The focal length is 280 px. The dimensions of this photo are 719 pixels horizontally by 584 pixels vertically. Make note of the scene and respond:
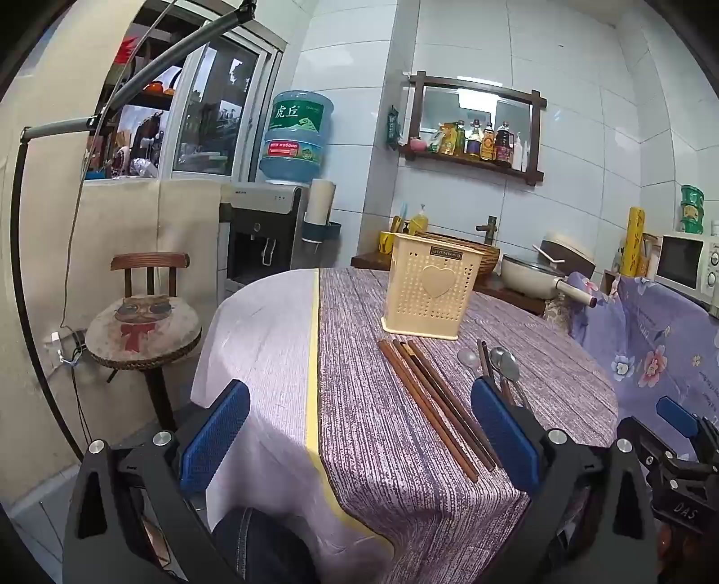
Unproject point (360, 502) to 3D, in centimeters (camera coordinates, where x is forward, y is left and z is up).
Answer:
(17.9, 0.0, -16.1)

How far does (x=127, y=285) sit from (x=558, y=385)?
3.395ft

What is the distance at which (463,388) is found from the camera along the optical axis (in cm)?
30.8

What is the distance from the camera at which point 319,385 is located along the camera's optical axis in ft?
0.92

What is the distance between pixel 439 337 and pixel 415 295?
3.36 inches

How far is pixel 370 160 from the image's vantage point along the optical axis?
103.1 cm

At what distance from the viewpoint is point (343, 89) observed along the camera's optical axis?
97.3 centimetres

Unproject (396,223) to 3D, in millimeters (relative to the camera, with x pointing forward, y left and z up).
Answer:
(1384, -186, 406)

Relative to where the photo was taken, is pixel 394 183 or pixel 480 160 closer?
pixel 480 160

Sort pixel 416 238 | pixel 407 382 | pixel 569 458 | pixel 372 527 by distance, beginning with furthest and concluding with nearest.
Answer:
pixel 416 238 → pixel 407 382 → pixel 372 527 → pixel 569 458

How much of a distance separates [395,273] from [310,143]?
0.80 metres

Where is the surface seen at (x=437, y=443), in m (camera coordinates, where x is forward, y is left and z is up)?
(0.218, -0.069, -0.127)

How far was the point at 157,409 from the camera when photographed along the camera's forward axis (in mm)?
565

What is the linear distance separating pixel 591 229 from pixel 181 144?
194.0 cm

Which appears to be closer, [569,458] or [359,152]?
[569,458]

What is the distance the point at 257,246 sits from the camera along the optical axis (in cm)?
101.5

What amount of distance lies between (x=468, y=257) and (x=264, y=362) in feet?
1.07

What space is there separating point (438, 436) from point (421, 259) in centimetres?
25.5

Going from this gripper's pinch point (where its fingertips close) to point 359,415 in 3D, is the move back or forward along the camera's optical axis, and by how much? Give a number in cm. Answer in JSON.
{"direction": "forward", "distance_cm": 11.3}

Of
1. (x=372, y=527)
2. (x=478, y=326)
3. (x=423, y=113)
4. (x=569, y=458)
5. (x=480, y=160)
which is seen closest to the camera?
(x=569, y=458)

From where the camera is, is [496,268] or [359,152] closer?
[359,152]

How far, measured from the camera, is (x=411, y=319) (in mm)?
434

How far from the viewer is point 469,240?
4.345 feet

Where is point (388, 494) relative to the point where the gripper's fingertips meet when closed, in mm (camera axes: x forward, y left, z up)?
(41, -22, -112)

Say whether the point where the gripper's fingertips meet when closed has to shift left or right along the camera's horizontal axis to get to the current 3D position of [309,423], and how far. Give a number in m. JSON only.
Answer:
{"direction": "left", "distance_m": 0.044}

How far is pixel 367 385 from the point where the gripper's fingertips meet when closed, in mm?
174

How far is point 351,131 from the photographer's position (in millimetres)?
1019
